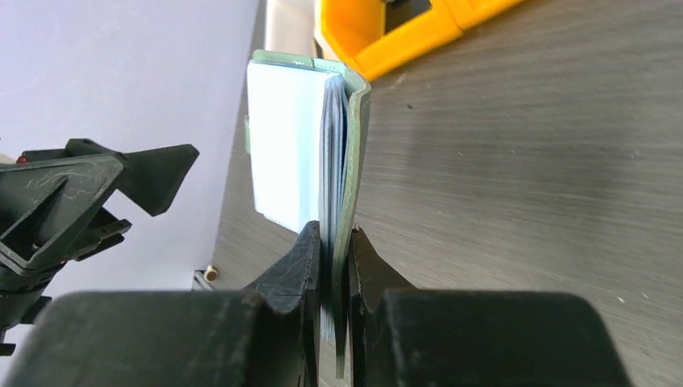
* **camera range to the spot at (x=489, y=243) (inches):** 10.5
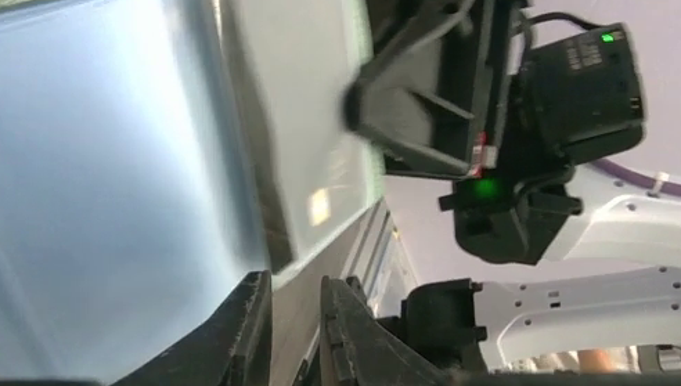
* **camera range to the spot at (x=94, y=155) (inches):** 5.1
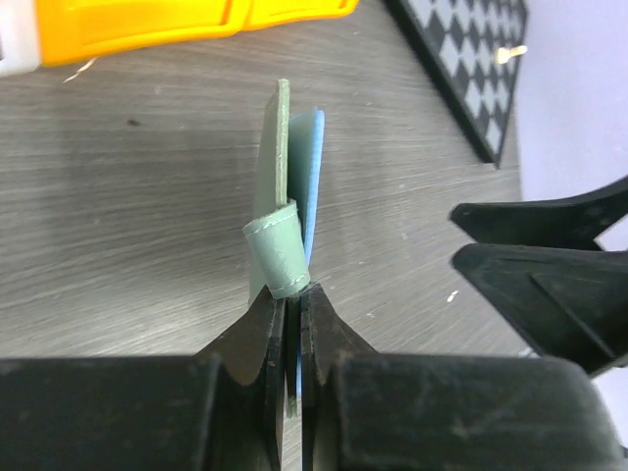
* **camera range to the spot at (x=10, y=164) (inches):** 7.5
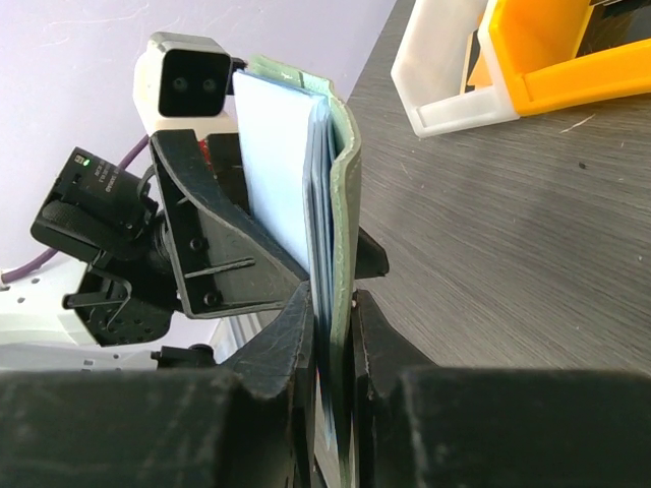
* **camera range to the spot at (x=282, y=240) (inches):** 7.9
